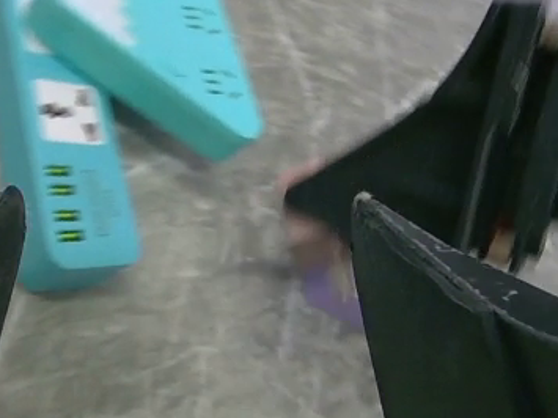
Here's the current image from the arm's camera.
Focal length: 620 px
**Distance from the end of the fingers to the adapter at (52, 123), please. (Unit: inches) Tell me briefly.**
Around 6.3 in, I'd say.

